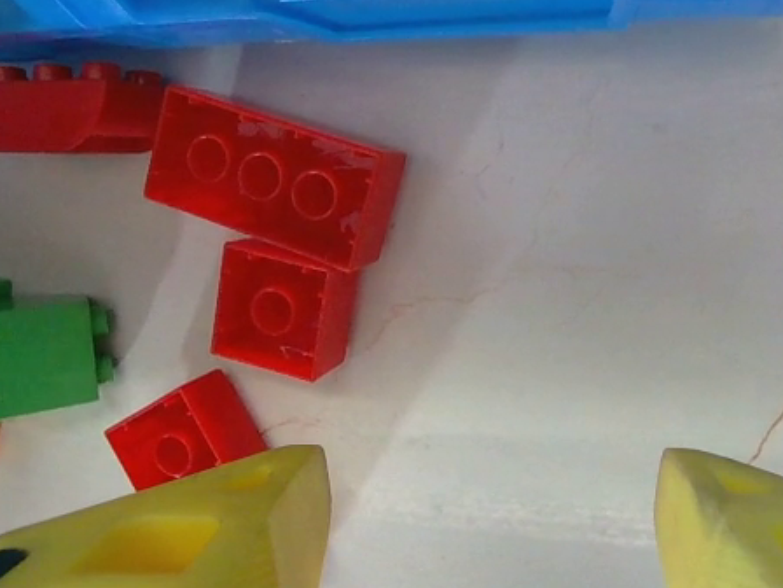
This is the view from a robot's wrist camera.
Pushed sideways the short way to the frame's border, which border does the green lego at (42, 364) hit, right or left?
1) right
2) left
2)
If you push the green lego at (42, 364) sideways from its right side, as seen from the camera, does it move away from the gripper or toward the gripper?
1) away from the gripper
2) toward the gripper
1)
